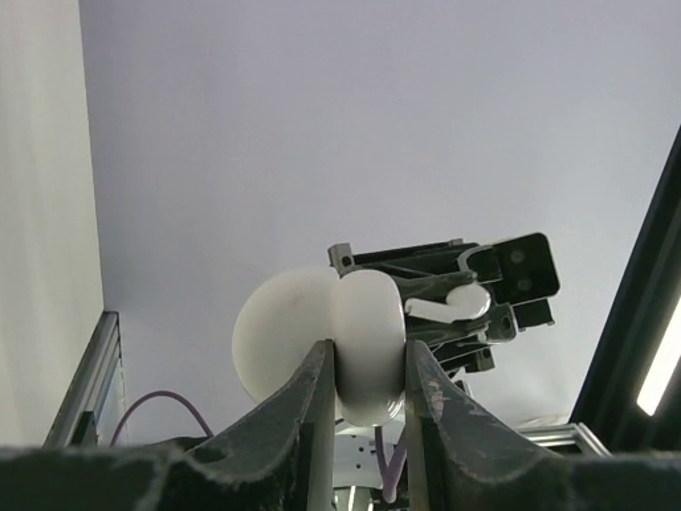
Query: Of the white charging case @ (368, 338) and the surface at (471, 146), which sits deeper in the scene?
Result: The surface at (471, 146)
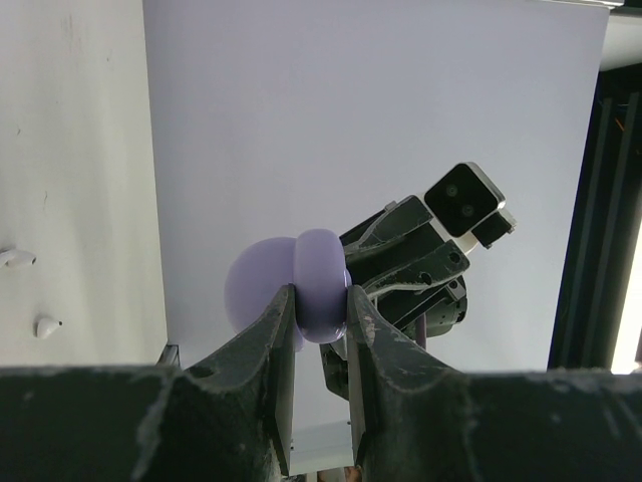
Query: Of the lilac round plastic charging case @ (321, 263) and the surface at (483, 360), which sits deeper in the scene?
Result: The surface at (483, 360)
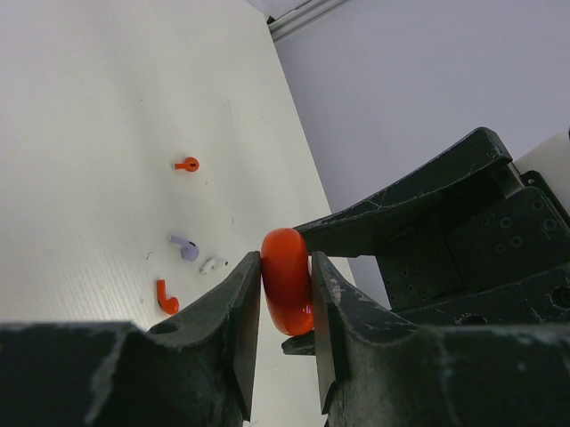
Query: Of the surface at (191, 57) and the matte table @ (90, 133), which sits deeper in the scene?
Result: The surface at (191, 57)
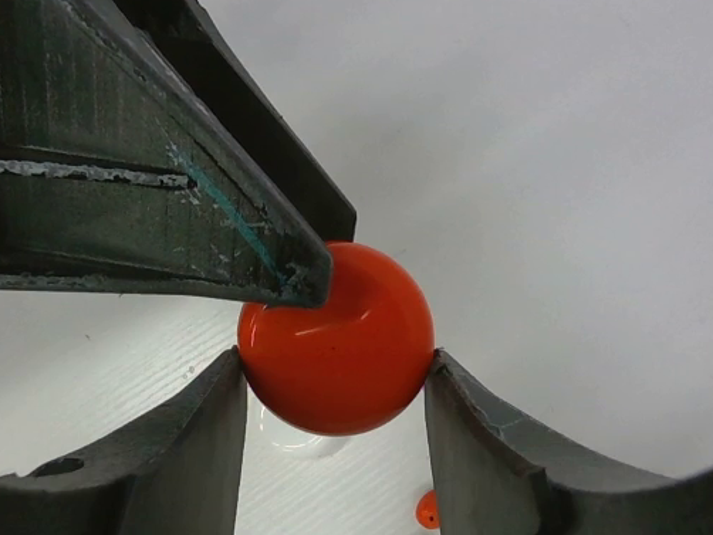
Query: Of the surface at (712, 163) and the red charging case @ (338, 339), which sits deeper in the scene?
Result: The surface at (712, 163)
